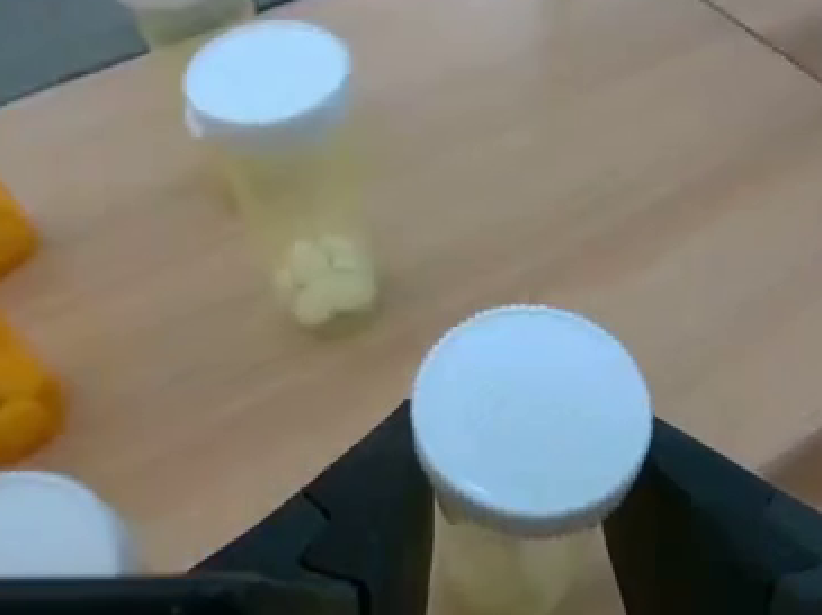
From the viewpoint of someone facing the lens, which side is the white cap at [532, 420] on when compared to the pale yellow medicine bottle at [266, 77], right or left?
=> left
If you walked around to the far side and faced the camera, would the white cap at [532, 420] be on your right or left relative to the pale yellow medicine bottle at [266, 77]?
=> left
